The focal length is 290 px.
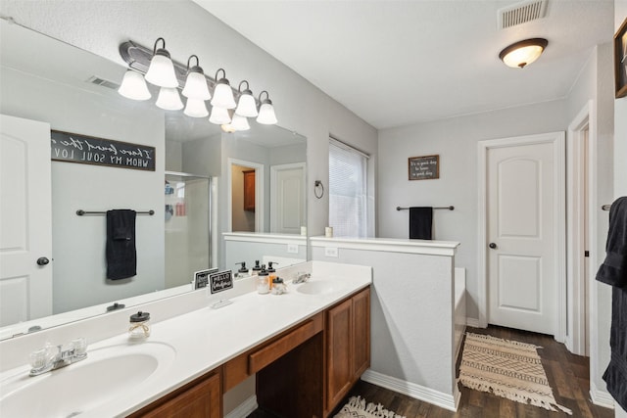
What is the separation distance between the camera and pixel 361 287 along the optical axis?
2.10 metres

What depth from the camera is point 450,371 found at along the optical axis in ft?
6.46

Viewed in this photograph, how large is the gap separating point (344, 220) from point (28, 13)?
2.73 meters

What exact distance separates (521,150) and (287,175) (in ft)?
8.66

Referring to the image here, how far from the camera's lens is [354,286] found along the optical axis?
2080mm

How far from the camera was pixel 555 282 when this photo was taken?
9.63 feet

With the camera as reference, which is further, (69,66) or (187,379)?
(69,66)

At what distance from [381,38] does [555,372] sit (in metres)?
2.95

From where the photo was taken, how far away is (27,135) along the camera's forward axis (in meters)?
1.00

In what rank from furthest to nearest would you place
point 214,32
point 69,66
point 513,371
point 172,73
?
point 513,371, point 214,32, point 172,73, point 69,66

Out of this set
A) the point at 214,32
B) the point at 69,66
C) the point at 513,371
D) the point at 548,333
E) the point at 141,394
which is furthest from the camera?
the point at 548,333

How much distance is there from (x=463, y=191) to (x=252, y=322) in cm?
295

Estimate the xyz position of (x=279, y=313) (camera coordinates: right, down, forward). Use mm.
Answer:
(-177, 550, 1504)

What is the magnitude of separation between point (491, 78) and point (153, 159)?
8.85 feet

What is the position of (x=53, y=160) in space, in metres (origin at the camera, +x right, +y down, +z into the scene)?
(-0.96, -0.18, 1.06)

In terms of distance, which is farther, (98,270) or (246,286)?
(246,286)

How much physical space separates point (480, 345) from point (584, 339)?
2.81ft

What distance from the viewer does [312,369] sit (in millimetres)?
1713

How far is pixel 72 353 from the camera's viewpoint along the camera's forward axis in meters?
0.99

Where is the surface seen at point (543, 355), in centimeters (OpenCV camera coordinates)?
(210, 135, 262)

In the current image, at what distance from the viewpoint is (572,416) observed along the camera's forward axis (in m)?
1.87

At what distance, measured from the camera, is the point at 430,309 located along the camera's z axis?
2025mm

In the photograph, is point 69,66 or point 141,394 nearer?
point 141,394
